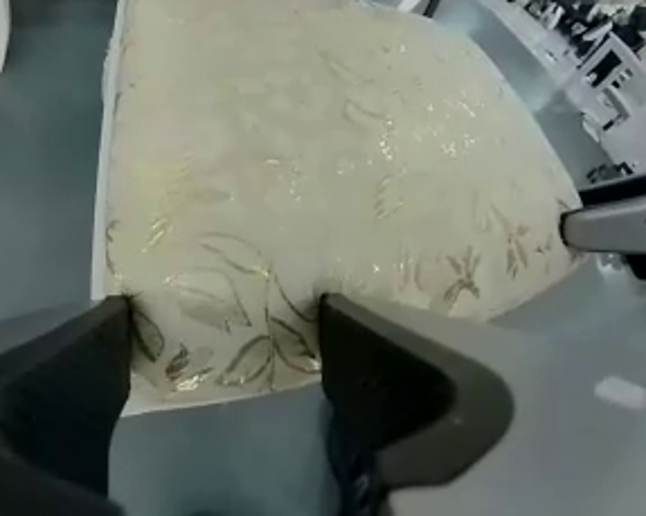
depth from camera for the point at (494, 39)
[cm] 181.4
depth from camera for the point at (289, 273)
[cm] 10.6
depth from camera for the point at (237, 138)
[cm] 10.5
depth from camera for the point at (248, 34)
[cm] 11.5
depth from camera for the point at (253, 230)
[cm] 10.2
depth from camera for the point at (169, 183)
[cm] 9.4
